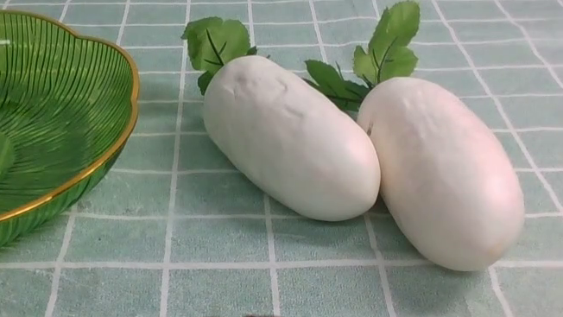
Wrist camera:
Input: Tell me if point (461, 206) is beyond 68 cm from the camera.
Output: No.
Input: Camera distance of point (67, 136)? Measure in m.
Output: 0.44 m.
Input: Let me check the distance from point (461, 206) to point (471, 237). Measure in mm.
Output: 14 mm.
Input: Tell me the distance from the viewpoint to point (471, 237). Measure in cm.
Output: 33 cm.
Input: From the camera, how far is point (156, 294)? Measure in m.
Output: 0.34 m.
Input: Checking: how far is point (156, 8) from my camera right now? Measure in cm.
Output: 61 cm.
